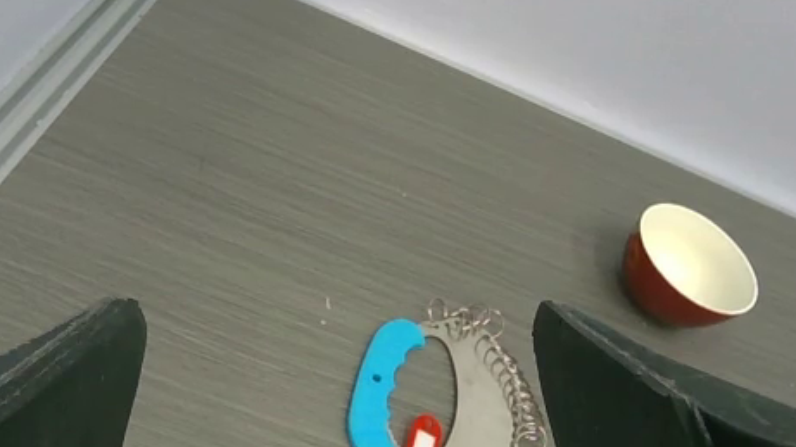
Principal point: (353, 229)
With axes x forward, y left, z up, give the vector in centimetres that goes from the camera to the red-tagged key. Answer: (44.5, -4.8, -13.4)
